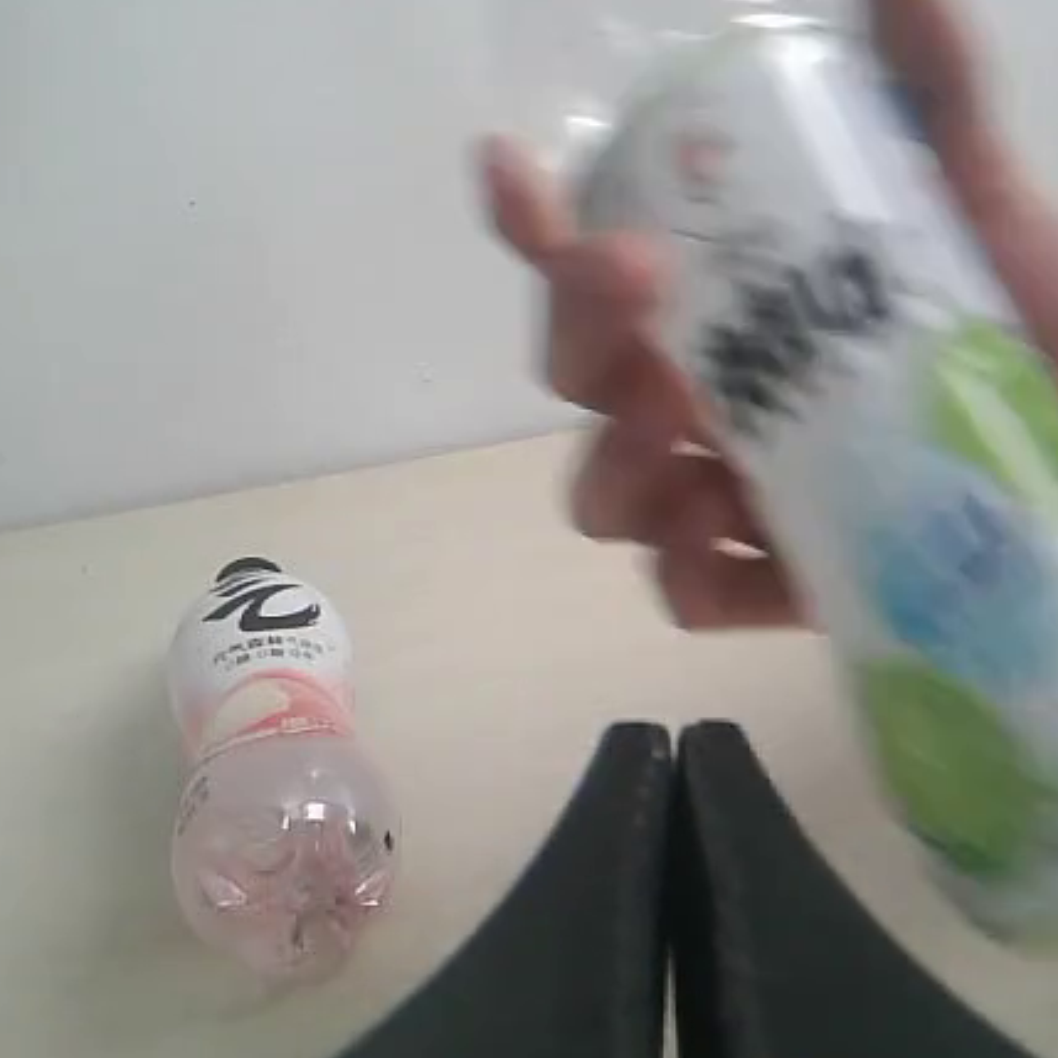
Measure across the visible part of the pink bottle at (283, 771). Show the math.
Real span ≈ 5.5 cm
Opposite edges: (183, 774), (375, 769)
Span in the image = √((375 − 183)² + (774 − 769)²) = 192 px
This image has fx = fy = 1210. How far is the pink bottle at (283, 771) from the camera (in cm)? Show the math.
Depth = focal length × real span / span in the image = 1210 × 5.5 / 192 = 34.7 cm
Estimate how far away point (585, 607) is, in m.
0.529
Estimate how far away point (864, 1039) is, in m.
0.067
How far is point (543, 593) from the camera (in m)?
0.545
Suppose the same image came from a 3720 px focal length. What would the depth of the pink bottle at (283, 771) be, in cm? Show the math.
Depth = focal length × real span / span in the image = 3720 × 5.5 / 192 = 106.6 cm
